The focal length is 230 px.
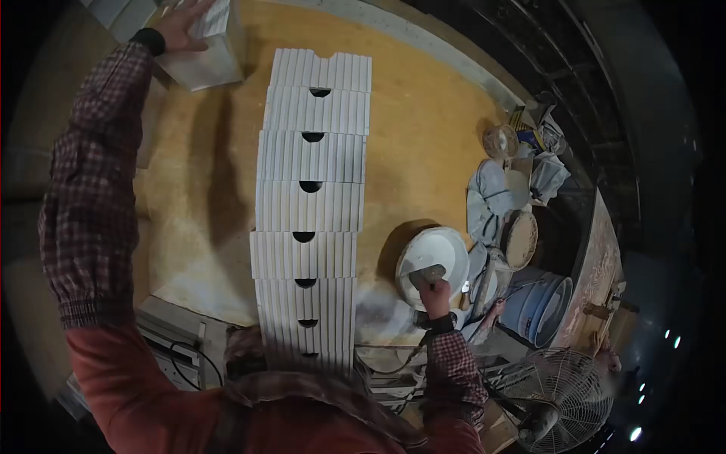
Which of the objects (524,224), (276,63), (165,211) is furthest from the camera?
(524,224)

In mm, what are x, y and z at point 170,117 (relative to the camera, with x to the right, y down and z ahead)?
(-406, -224, 357)

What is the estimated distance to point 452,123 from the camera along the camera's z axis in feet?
1.698

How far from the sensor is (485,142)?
54.8cm

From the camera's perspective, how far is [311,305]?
30.2 cm

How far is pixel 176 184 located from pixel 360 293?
1.584ft

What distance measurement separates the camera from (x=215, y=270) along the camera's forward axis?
0.429m

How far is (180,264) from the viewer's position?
1.331ft

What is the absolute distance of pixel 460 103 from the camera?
1.693ft

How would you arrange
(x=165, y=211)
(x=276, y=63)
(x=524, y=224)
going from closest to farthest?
1. (x=276, y=63)
2. (x=165, y=211)
3. (x=524, y=224)

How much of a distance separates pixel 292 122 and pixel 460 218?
1.541ft

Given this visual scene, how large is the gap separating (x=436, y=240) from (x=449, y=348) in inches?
9.90

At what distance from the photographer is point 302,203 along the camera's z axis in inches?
11.17

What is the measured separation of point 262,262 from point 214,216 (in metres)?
0.229

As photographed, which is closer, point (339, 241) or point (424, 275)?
point (339, 241)

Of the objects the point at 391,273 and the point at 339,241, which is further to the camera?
the point at 391,273

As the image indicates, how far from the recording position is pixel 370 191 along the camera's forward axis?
0.497m

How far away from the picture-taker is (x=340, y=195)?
0.294 meters

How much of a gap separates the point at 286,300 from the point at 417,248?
12.82 inches

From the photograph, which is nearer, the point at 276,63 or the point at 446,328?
the point at 276,63

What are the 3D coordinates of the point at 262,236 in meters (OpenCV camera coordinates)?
(-0.115, 0.022, 0.276)

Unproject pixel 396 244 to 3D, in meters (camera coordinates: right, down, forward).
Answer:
(0.097, 0.059, 0.530)

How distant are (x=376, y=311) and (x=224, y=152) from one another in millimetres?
503
